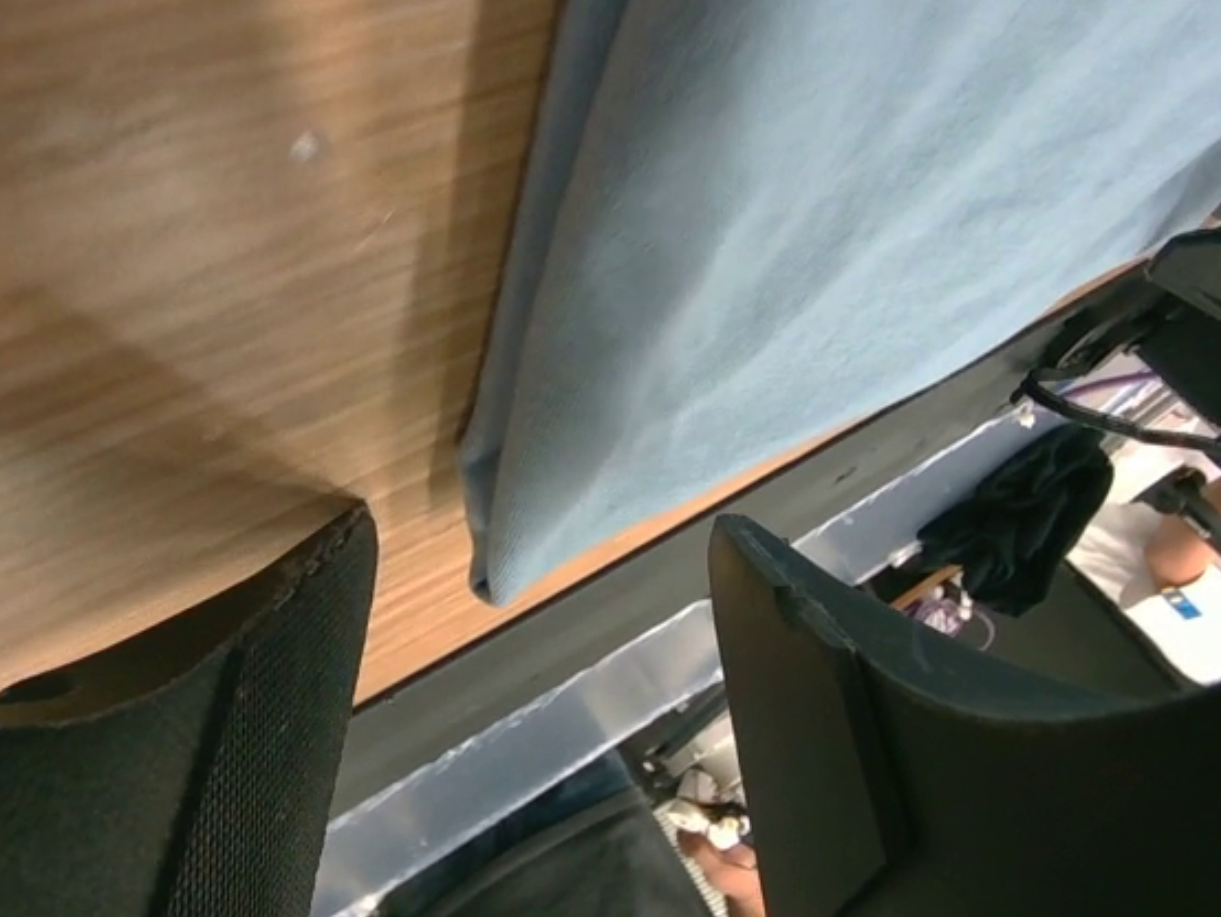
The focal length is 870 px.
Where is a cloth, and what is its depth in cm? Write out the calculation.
Pixel: (1010, 532)
Edge pixels: (963, 579), (1109, 462)
Size in pixels = sqrt((1109 - 963)^2 + (579 - 462)^2) = 187 px
True size: about 15.3 cm
Depth = focal length * true size / size in pixels = 870 * 15.3 / 187 = 71.2 cm
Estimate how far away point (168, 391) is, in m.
0.097
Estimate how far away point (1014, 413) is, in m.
0.483
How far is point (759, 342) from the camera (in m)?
0.145
